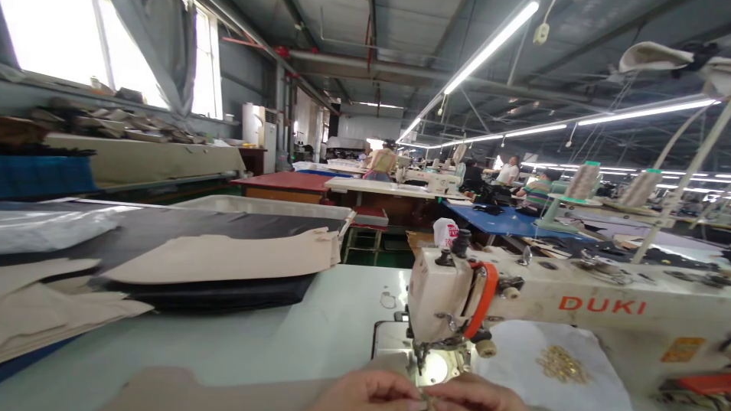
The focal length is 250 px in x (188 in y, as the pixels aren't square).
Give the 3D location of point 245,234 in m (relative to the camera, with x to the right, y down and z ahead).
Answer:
(-0.285, 0.097, 0.699)

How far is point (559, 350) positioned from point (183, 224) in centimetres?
92.6

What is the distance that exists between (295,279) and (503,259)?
0.350 metres

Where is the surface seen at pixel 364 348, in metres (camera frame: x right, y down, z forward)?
(-0.002, 0.269, 0.342)

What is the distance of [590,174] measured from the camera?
480 millimetres

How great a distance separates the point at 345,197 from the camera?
7.947 feet

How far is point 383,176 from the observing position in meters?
3.505

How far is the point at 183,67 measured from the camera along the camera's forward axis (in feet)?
14.835

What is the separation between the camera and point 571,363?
0.949 feet

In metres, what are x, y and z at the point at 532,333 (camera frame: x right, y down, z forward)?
(0.288, 0.301, 0.357)

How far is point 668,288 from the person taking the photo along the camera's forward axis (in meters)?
0.199

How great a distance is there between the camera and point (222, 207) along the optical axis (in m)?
1.819

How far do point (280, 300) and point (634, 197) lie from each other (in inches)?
31.45

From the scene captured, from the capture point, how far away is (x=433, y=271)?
0.744 feet

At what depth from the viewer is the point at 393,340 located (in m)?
0.355
